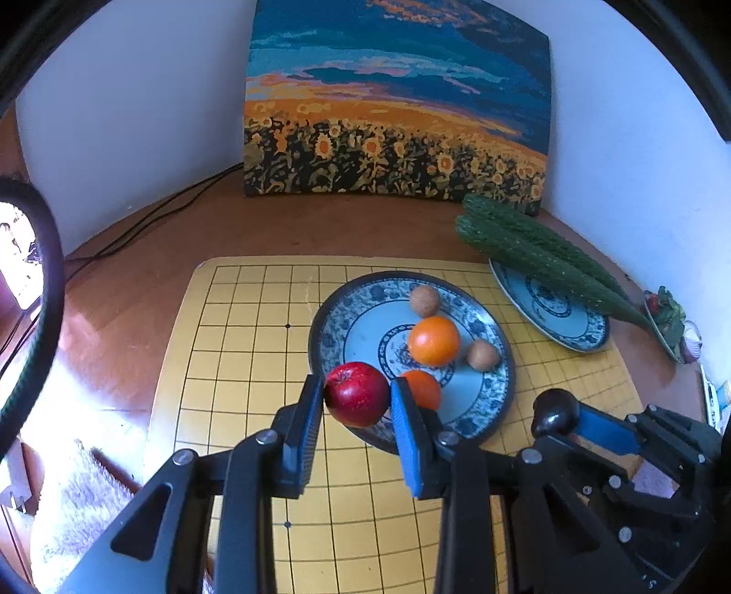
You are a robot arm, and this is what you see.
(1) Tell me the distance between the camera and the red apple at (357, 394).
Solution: Around 11 cm
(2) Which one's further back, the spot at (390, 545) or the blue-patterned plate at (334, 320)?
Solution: The blue-patterned plate at (334, 320)
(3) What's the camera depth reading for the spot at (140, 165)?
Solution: Around 26 cm
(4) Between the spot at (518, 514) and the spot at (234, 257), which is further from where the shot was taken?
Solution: The spot at (234, 257)
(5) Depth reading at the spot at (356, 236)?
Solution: Around 29 cm
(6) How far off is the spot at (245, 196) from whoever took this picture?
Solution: Around 33 cm
